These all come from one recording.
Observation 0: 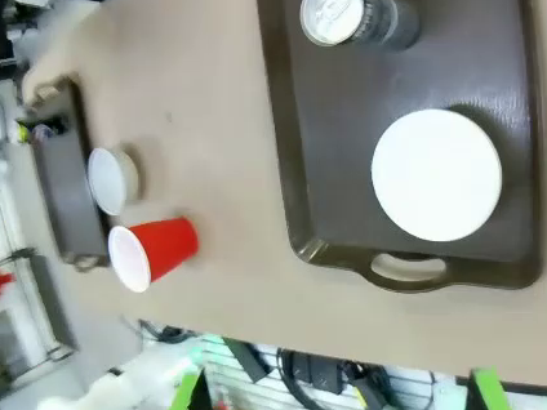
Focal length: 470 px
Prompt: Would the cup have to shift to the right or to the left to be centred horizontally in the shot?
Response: right

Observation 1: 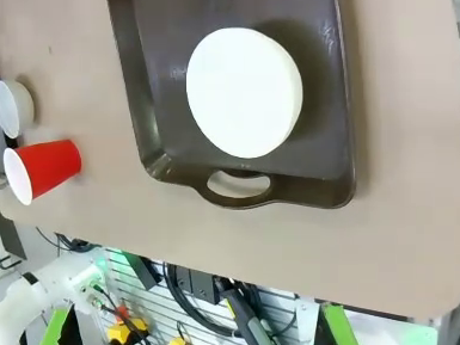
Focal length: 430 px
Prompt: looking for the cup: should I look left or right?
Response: left

